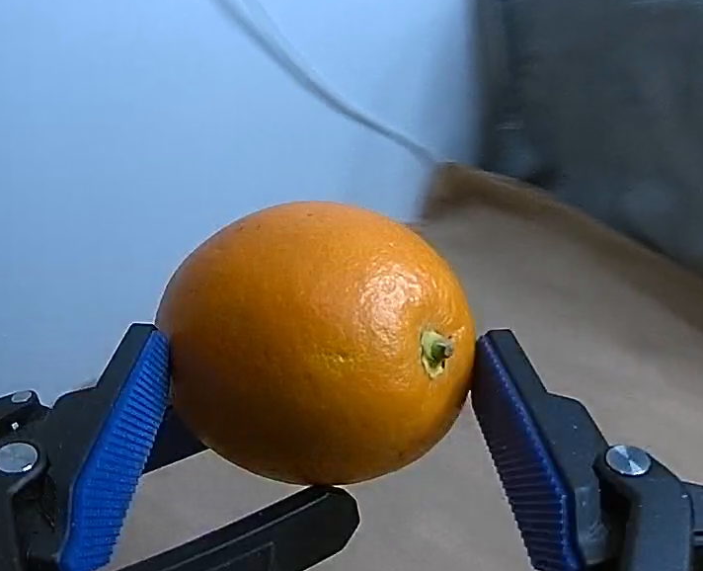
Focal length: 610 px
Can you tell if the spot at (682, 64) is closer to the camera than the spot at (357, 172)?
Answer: Yes
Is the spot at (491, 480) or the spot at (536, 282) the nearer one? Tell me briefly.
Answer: I'd say the spot at (491, 480).
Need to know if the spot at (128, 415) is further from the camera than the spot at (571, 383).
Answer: No
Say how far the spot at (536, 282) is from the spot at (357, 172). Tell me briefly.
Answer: Approximately 15.7 cm.
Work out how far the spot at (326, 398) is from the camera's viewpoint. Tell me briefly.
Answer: It's roughly 10.3 cm from the lens.
